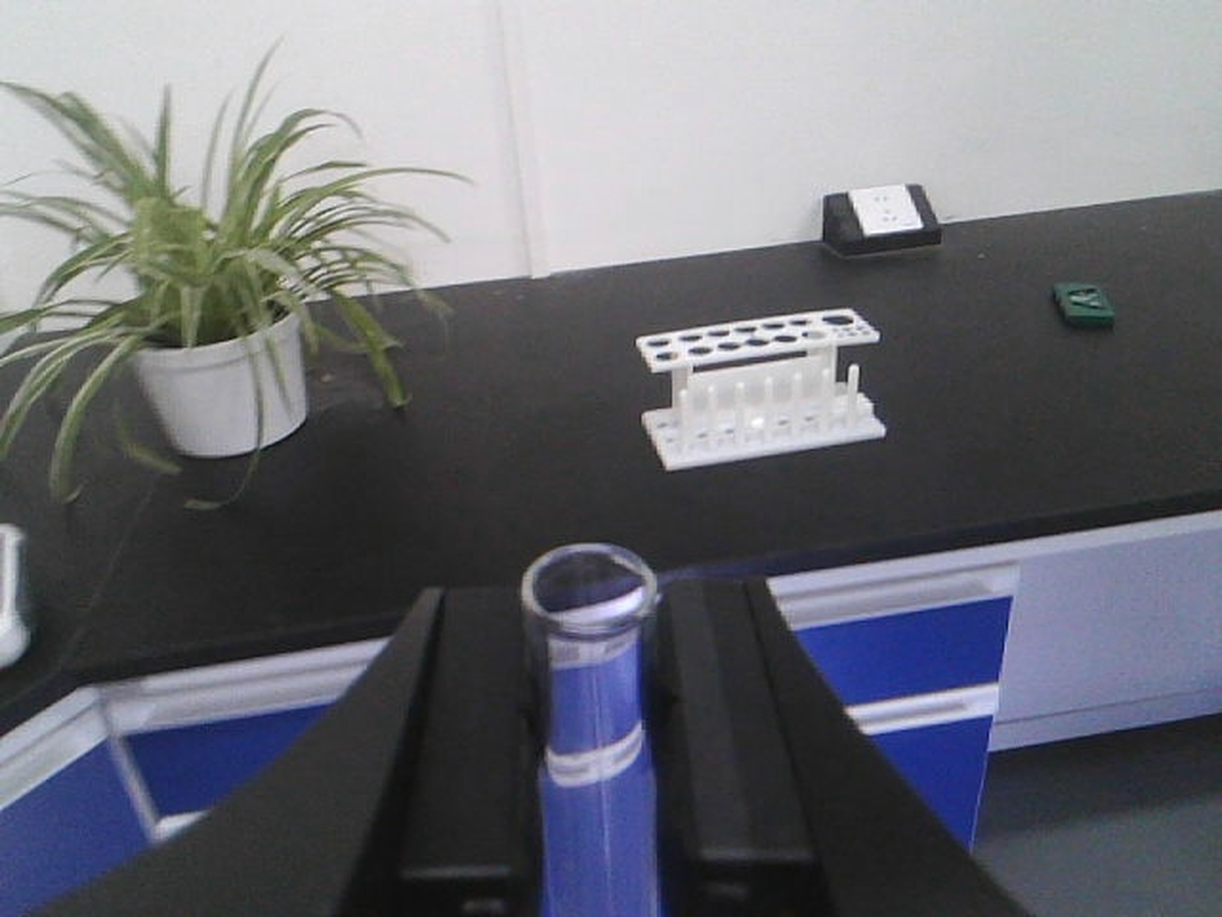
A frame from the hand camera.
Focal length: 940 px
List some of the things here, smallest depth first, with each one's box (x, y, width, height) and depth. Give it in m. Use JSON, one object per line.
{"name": "potted green plant", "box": [0, 53, 458, 448], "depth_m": 0.874}
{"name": "white test tube rack", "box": [636, 309, 250, 161], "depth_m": 0.900}
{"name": "dark green box", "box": [1052, 283, 63, 44], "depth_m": 1.111}

